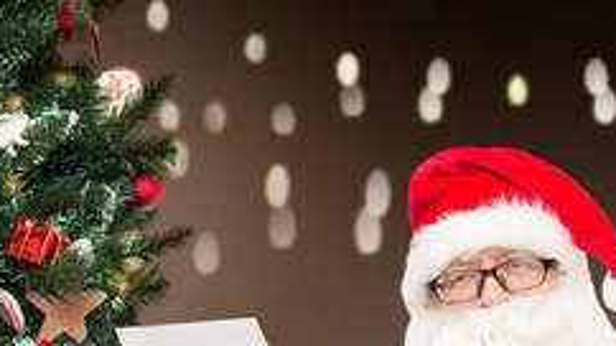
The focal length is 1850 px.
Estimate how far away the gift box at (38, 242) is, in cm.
314.1
